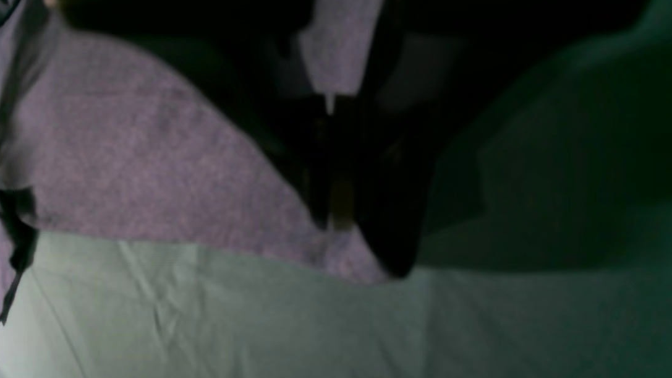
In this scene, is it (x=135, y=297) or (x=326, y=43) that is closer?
(x=326, y=43)

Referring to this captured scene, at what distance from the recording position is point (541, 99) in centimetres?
10.5

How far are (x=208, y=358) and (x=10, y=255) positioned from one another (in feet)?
1.050

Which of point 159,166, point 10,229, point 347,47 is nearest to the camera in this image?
point 347,47

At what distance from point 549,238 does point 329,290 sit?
0.297 ft

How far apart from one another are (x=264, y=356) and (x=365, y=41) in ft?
0.525

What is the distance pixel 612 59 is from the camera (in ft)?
0.313

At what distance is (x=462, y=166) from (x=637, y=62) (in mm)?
56

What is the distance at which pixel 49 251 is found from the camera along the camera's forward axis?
0.314 m

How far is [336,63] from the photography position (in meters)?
0.152

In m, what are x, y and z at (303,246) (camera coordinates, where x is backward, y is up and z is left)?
(-0.158, -0.029, 0.016)

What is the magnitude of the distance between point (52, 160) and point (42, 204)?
43 millimetres

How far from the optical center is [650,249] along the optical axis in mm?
91

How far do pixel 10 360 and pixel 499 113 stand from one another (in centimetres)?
55.5

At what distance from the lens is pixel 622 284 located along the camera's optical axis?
0.094 metres

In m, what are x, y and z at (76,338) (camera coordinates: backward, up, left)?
(-0.281, -0.118, 0.207)

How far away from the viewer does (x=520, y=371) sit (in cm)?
10.9

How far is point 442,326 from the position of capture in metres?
0.122

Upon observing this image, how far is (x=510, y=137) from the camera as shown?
0.110 meters

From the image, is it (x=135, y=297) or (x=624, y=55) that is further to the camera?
(x=135, y=297)

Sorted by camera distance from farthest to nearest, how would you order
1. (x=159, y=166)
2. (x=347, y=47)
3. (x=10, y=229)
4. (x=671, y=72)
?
(x=10, y=229) → (x=159, y=166) → (x=347, y=47) → (x=671, y=72)

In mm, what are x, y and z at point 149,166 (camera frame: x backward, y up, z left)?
(-234, 16, 129)

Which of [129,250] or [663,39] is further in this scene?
[129,250]
